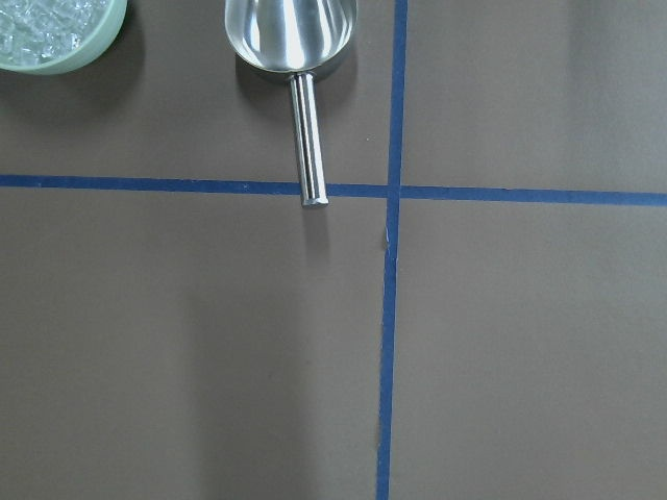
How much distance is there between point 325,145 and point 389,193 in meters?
0.064

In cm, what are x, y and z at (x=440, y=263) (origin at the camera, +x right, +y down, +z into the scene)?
(8.4, 1.2, 38.2)

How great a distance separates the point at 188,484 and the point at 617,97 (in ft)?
1.510

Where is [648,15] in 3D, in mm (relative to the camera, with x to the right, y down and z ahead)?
(247, -184, 377)

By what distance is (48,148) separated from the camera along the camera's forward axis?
39.2 centimetres

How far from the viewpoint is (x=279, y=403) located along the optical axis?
0.386m

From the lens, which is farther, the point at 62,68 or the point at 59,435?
the point at 59,435

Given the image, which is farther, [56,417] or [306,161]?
[56,417]

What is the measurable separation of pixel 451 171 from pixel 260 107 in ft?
0.529

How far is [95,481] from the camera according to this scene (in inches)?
15.37

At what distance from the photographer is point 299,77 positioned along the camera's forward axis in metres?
0.341

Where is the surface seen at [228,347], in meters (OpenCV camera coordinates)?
(-0.085, 0.080, 0.387)

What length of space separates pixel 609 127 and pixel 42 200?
1.501 ft

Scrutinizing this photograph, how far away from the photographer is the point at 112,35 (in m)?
0.357

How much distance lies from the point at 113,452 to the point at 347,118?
1.082 ft

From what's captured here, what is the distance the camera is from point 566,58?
1.243ft

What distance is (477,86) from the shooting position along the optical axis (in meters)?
0.381

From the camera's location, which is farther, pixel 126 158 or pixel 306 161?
pixel 126 158

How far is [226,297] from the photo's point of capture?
15.25 inches

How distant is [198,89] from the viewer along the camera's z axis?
388mm

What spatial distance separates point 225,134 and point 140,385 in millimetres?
214
